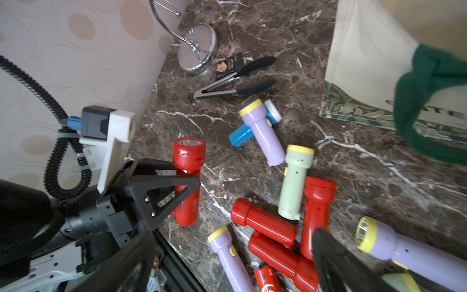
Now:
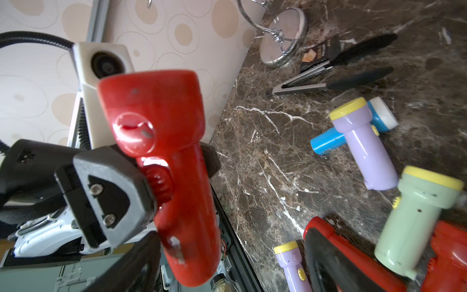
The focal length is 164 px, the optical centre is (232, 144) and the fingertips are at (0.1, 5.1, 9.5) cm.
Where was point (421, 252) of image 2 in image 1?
[301, 201]
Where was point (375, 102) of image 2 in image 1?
[267, 103]
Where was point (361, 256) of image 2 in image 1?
[271, 217]
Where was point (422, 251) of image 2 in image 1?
[301, 199]
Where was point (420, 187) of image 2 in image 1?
[295, 156]
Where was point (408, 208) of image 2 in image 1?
[291, 173]
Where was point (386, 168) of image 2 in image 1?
[278, 148]
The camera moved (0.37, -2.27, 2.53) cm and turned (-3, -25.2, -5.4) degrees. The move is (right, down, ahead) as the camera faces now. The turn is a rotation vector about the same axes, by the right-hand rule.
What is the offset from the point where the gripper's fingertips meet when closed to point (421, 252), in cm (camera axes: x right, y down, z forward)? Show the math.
In image 1: (301, 201)
Lens distortion: small
Corrected for the turn = (301, 201) rotated by (3, 25.2, 5.4) degrees = (402, 222)
Parallax in y = 222 - 252 = -30 px
Pixels from centre = 222 - 144 = 78 px
Depth = (focal length * move down - pixels from centre * move ahead) / parallax = (164 * (-2.27) - 78 * 2.53) / (-30) = (-372.28 - 197.34) / (-30) = -569.62 / (-30) = 19.0 cm
Right of the camera ≈ 22.0 cm
Down from the camera ≈ 11.7 cm
From the fingertips = (right, down, depth) - fingertips = (22.0, 11.7, 19.0) - (0.1, 5.1, 9.5) = (21.9, 6.6, 9.5) cm
Between the fingers? no
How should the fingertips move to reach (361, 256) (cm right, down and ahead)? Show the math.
In image 1: (271, 217)
Lens distortion: small
Corrected for the turn = (271, 217) rotated by (3, 25.2, 5.4) degrees = (351, 230)
Parallax in y = 230 - 256 = -26 px
Pixels from centre = 230 - 144 = 86 px
Depth = (focal length * move down - pixels from centre * move ahead) / parallax = (164 * (-2.27) - 86 * 2.53) / (-26) = (-372.28 - 217.58) / (-26) = -589.86 / (-26) = 22.7 cm
Right of the camera ≈ 17.9 cm
Down from the camera ≈ 14.5 cm
From the fingertips = (right, down, depth) - fingertips = (17.9, 14.5, 22.7) - (0.1, 5.1, 9.5) = (17.8, 9.4, 13.2) cm
Between the fingers? no
